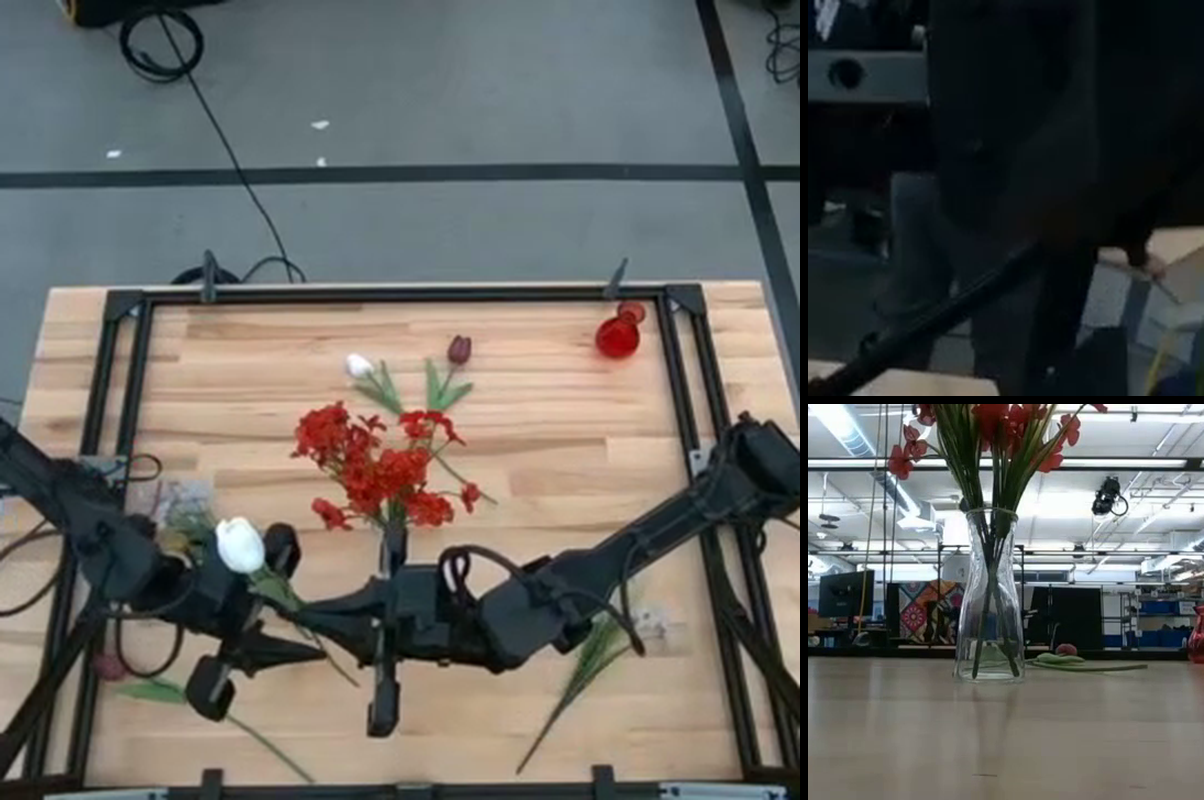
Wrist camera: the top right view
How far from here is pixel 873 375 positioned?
24.67 inches

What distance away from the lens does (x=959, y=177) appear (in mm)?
125

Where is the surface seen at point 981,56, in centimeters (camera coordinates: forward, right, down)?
(11.8, -0.3, -2.3)

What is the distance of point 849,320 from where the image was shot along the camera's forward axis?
118.64 inches

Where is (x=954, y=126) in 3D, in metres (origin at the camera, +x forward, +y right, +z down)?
(0.123, -0.008, -0.012)

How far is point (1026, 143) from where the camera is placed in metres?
0.120

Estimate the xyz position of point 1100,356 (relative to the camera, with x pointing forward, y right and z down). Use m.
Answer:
(0.094, 0.013, 0.022)

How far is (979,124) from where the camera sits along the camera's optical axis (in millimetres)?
122

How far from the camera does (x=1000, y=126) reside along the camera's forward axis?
0.121 m

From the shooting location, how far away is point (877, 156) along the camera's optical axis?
5.88 inches

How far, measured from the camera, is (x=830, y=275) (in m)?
3.462

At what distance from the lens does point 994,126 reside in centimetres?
12.1
